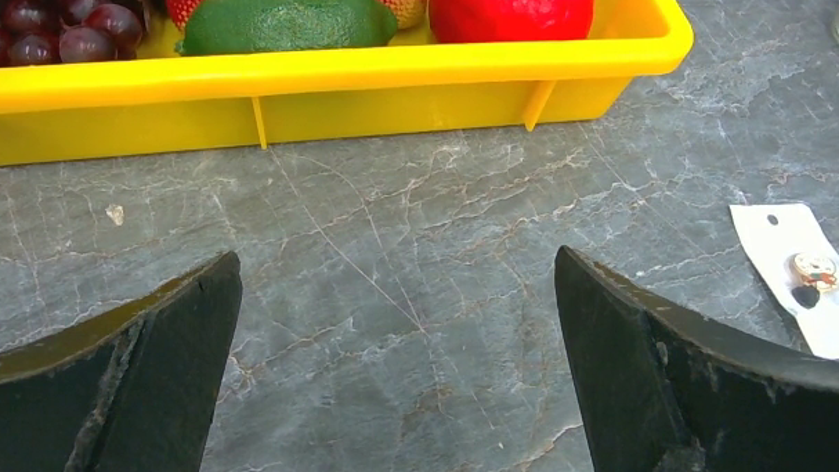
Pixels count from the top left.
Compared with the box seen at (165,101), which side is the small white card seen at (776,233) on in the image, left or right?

Right.

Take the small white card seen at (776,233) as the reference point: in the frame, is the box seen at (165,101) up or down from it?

Up.

